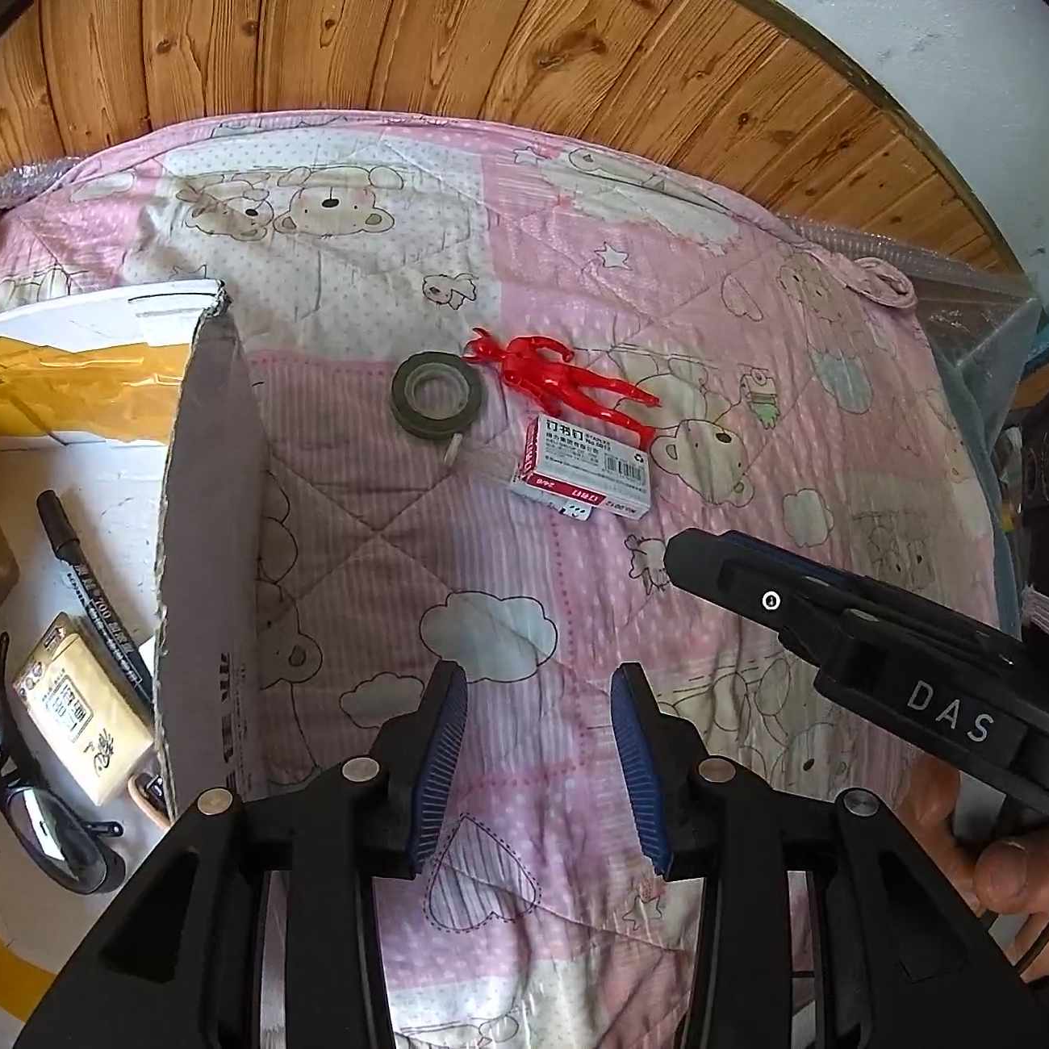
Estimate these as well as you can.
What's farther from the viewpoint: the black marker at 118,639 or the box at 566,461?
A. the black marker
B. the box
B. the box
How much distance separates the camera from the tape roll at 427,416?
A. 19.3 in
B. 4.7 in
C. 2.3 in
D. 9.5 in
D. 9.5 in
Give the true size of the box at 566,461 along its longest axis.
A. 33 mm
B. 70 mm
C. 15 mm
B. 70 mm
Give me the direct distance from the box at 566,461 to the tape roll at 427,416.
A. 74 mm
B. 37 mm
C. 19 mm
A. 74 mm
